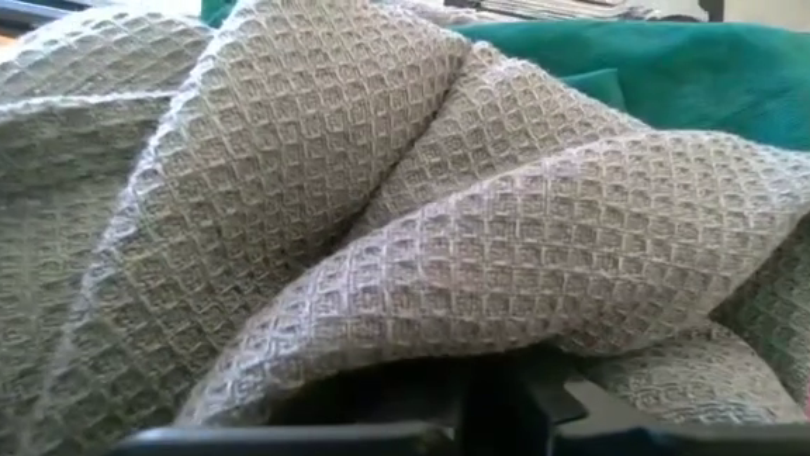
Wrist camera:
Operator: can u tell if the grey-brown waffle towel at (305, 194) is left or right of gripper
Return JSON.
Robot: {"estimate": "left"}
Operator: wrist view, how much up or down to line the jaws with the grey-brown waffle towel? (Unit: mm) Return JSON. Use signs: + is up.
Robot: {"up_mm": 35}
